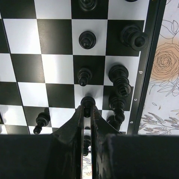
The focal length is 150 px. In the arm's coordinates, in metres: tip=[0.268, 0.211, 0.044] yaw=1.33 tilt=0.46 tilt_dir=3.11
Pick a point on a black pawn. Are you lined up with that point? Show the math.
Black pawn: at (87, 101)
Spot straight below the gripper: (86, 110)
Gap right in the picture ≈ 0.001 m
Gap up in the picture ≈ 0.004 m
Picture right, in the arm's axes = (cos(yaw), sin(yaw)) = (cos(1.33), sin(1.33)) = (0.238, 0.971)
Picture up, in the arm's axes = (-sin(yaw), cos(yaw)) = (-0.971, 0.238)
Move = gap right * picture right + gap up * picture up = 0.001 * (0.238, 0.971) + 0.004 * (-0.971, 0.238) = (-0.004, 0.002) m
Target = tip + move = (0.268, 0.211) + (-0.004, 0.002) = (0.264, 0.213) m
Distance to move = sqrt((-0.004)^2 + 0.002^2) = 0.004 m
Lined up (within 0.02 m)? 0.004 < 0.02, so yes
